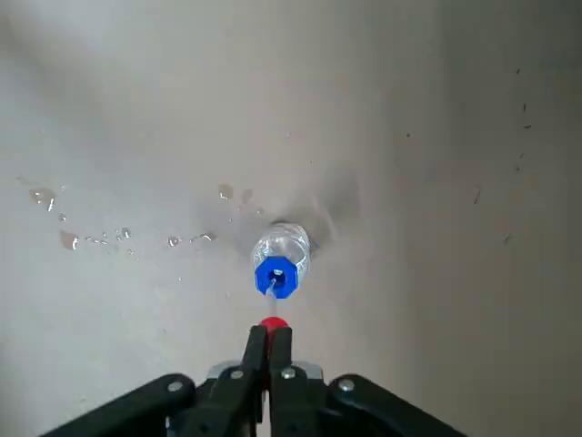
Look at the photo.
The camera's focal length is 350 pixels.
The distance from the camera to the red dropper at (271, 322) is 15 cm.
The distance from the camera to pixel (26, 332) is 43 cm.
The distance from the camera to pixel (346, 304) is 40 cm.
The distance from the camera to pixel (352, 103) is 36 cm.
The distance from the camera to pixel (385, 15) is 34 cm.
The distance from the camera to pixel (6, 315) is 42 cm.
